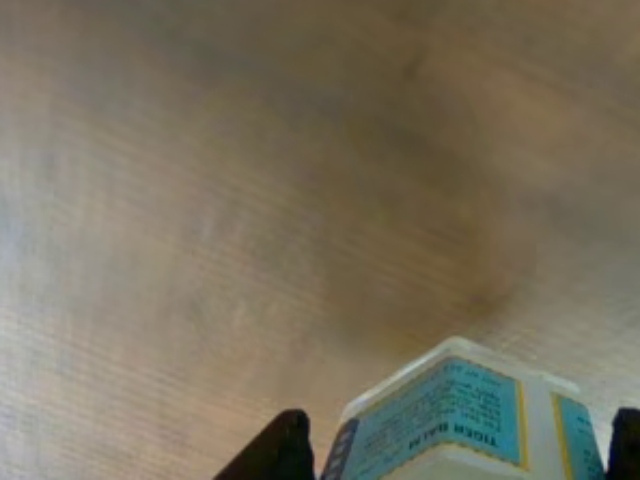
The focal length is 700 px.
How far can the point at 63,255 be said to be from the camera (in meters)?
0.146

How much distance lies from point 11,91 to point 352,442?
9.2 centimetres

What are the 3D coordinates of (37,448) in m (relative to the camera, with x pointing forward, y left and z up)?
(0.159, 0.055, -0.042)

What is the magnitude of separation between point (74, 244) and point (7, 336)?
0.95 inches

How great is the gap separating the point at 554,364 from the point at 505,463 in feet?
0.207

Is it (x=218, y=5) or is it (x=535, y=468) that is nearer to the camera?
(x=535, y=468)

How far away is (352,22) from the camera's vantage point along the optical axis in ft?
0.408

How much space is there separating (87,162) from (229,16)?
3.9cm

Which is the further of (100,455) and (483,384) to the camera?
(100,455)

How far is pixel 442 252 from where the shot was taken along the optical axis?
133mm

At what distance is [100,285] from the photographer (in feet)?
0.482

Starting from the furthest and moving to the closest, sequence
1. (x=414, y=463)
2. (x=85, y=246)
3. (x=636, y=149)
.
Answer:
(x=85, y=246) → (x=636, y=149) → (x=414, y=463)

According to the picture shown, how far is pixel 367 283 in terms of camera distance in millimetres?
137

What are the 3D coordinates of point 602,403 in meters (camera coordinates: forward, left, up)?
(0.136, -0.057, -0.034)

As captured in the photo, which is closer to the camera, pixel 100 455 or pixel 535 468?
pixel 535 468

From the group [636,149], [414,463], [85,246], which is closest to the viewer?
[414,463]

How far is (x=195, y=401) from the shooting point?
150mm

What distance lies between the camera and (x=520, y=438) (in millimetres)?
83

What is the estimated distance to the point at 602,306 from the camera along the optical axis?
13.1cm

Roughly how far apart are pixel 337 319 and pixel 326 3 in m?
0.060

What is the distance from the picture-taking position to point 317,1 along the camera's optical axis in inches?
4.90

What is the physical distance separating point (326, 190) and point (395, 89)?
0.90 inches

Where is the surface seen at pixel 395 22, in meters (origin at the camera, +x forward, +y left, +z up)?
(0.123, -0.014, 0.039)
